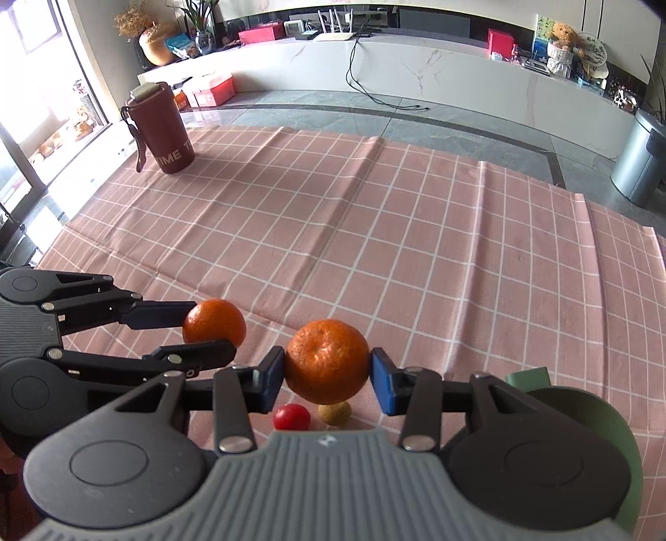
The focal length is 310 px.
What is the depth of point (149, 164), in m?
0.515
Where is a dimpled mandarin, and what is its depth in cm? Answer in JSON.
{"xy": [327, 360], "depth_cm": 12.2}
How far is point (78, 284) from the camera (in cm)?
13.9
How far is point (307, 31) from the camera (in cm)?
134.3
